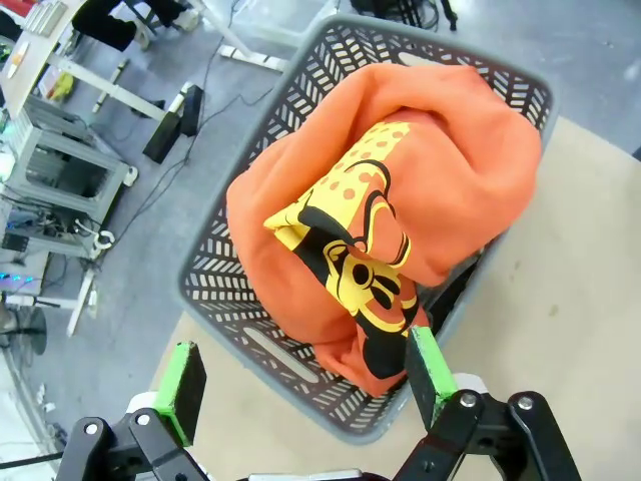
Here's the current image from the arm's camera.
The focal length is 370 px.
How wide is the orange-red garment at (461, 161) from the gripper's point of view? In centimetres, please. Number only. 13.3
Quick one: depth of the orange-red garment at (461, 161)? In centimetres, please. Number only. 19.1
